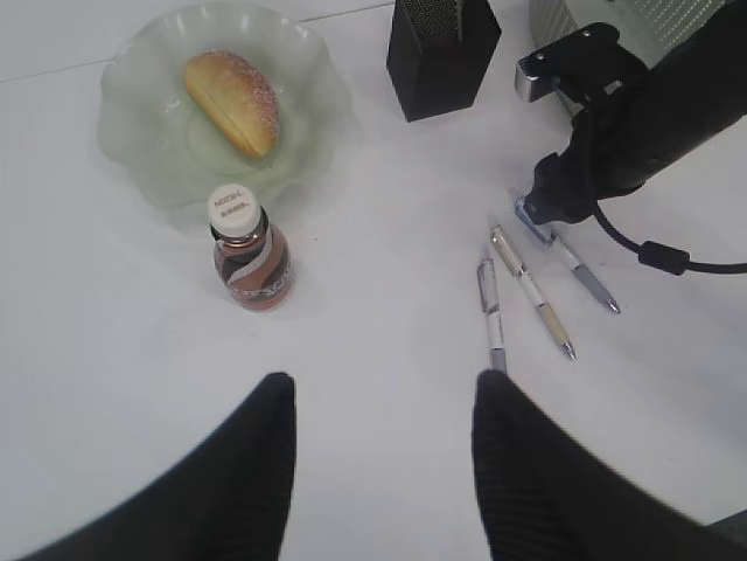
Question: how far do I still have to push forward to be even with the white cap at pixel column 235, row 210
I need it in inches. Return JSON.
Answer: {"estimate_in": 9.7}

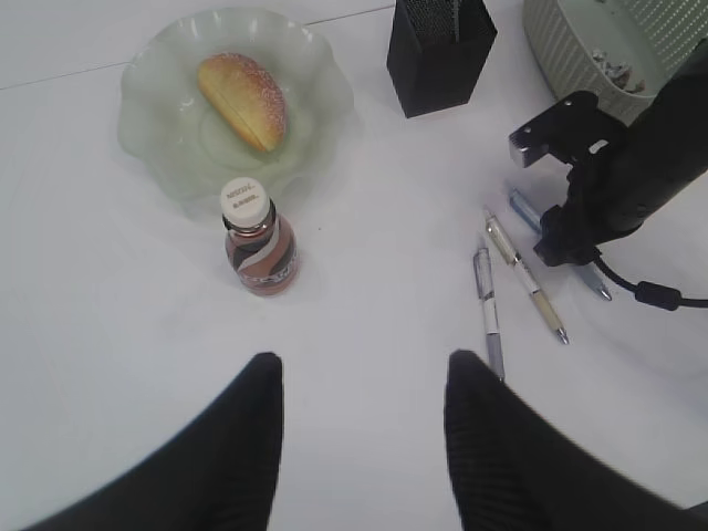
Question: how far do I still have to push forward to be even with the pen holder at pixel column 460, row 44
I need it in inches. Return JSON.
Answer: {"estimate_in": 16.3}

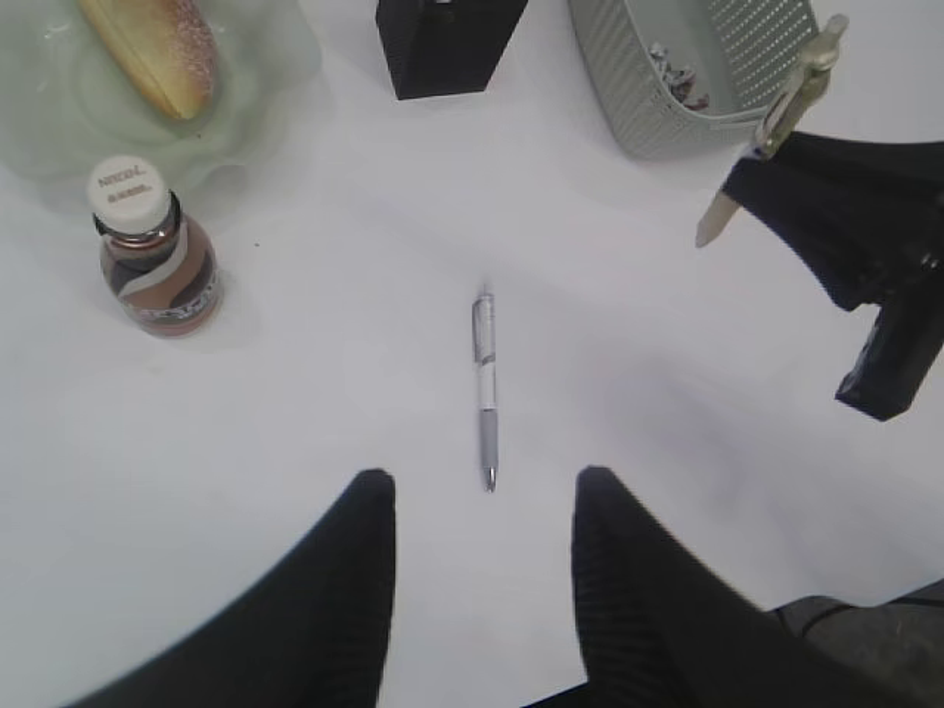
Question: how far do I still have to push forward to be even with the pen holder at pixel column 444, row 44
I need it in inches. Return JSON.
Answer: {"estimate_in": 16.7}

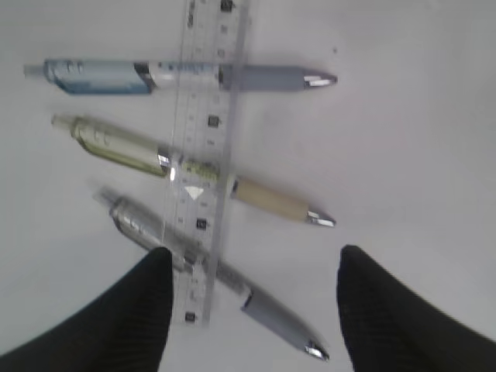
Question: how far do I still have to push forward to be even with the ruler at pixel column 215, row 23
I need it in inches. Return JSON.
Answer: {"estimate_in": 3.8}

